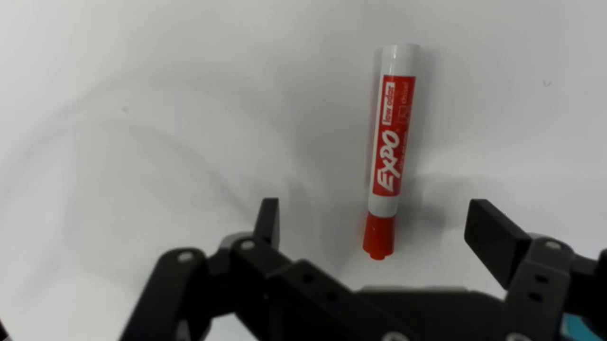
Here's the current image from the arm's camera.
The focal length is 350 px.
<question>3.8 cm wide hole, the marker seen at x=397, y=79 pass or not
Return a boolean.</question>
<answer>True</answer>
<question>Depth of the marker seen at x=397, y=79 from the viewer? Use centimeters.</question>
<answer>17.2 cm</answer>
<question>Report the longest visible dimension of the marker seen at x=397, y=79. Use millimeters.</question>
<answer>121 mm</answer>
